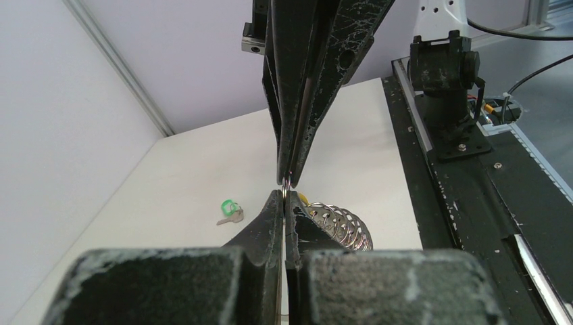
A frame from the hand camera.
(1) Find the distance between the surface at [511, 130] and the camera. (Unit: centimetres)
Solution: roughly 42.3 centimetres
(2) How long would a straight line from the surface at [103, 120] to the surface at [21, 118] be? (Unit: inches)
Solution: roughly 7.2 inches
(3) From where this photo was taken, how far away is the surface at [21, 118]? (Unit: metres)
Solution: roughly 0.586 metres
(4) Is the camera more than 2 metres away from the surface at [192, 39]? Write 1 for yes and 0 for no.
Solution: 0
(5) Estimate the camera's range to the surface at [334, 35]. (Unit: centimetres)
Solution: roughly 13.4 centimetres
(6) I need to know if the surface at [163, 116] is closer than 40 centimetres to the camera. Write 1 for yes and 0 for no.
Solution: 0
